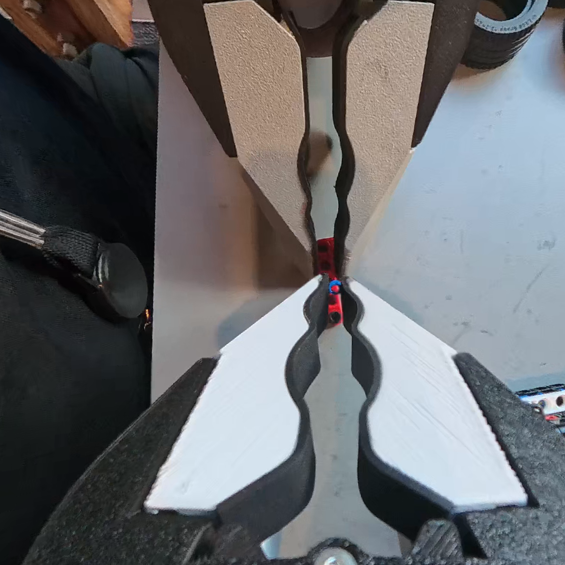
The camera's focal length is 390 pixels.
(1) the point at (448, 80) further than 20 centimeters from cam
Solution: nope
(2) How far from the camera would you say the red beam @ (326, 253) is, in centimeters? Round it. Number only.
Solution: 17
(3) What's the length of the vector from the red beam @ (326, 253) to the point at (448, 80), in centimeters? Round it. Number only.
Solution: 8
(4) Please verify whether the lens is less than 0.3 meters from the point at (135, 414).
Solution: yep
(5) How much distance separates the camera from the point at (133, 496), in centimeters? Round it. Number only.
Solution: 7
